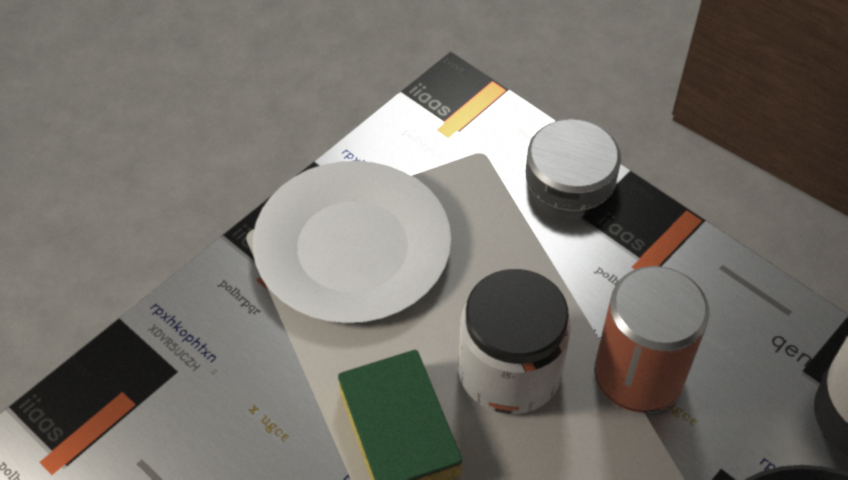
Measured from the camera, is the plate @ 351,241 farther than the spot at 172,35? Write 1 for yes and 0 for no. 0
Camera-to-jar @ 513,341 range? 88.5 cm
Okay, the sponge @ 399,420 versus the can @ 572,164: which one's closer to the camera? the sponge
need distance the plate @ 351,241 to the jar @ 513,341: 22.2 cm
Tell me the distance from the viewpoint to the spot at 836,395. 90.9 cm
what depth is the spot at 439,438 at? 91.1 cm
